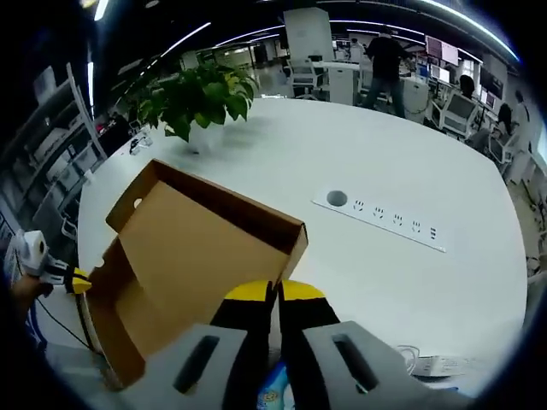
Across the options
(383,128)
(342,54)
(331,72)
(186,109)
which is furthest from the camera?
(342,54)

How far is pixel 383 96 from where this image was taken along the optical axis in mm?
1918

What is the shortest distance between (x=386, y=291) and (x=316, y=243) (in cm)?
14.0

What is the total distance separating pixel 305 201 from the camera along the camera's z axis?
34.6cm

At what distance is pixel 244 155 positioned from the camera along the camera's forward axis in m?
0.496

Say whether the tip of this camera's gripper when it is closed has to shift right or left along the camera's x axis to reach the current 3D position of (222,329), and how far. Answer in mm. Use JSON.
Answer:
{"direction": "left", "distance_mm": 32}

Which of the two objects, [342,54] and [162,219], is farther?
[342,54]

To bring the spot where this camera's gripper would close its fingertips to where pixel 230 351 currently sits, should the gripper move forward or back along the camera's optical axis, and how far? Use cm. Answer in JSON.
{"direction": "back", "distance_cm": 8.3}

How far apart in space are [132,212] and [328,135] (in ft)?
1.783

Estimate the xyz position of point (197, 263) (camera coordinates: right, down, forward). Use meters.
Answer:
(-0.081, 0.065, 0.170)

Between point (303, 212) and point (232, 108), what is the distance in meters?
0.360

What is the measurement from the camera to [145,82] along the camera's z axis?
3.931m

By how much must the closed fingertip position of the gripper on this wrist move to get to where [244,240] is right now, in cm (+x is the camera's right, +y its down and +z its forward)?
(-4.1, -1.7, 4.6)

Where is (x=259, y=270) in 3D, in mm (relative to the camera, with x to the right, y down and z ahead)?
(-13, 61, 153)

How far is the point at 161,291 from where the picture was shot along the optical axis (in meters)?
0.156

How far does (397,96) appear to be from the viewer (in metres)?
1.681

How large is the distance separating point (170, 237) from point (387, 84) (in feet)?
8.843

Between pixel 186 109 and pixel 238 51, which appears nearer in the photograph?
pixel 186 109

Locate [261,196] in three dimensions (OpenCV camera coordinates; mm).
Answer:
(-27, -11, 372)

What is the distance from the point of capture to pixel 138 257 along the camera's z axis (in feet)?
0.629

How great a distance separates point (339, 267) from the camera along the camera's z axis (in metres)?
0.245

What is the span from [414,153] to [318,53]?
507.5 cm

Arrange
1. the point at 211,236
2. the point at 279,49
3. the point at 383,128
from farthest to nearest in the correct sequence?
the point at 279,49, the point at 383,128, the point at 211,236

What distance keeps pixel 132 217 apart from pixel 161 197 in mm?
82

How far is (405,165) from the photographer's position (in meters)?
0.372

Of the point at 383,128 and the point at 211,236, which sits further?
the point at 383,128

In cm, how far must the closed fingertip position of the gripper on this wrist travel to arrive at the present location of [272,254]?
3.6
